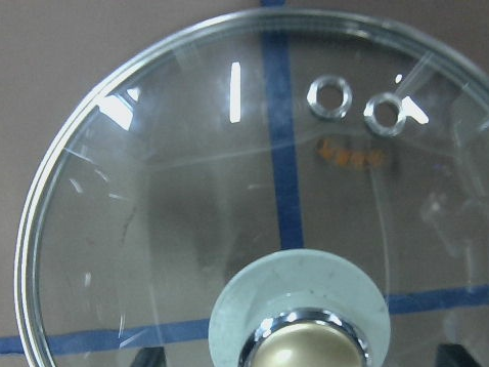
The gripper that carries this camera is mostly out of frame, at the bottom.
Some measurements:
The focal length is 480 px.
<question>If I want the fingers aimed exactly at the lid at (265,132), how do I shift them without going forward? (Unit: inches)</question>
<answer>Left: 0.5 in, up: 2.9 in.</answer>
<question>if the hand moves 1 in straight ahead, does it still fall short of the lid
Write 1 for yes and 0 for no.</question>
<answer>1</answer>
